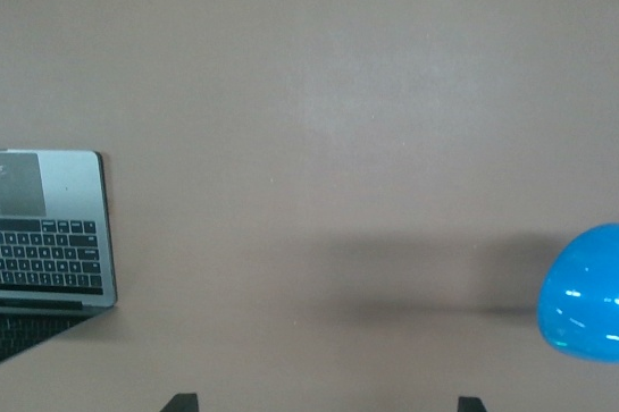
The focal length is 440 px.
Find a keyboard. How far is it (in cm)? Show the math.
Pixel: (47, 255)
Opposite edges: (48, 291), (50, 219)
Span in the image = sqrt((50 - 48)**2 + (291 - 219)**2) = 72 px
Actual span ~ 10.2 cm
Distance from the camera = focal length * actual span / span in the image = 440 * 10.2 / 72 = 62.3 cm
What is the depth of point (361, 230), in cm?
56.0
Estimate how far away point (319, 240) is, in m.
0.568
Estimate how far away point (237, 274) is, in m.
0.587
